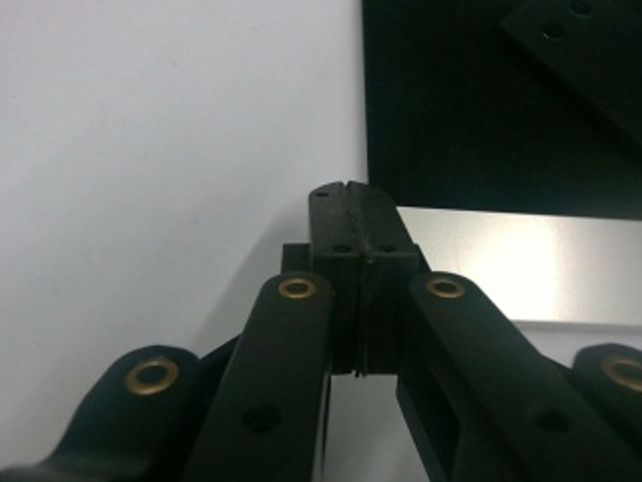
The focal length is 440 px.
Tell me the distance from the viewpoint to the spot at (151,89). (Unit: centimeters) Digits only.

12.7

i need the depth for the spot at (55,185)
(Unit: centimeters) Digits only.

11.2

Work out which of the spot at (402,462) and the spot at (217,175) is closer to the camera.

spot at (402,462)

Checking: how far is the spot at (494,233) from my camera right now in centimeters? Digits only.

11.4

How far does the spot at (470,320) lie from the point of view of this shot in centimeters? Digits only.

6.7

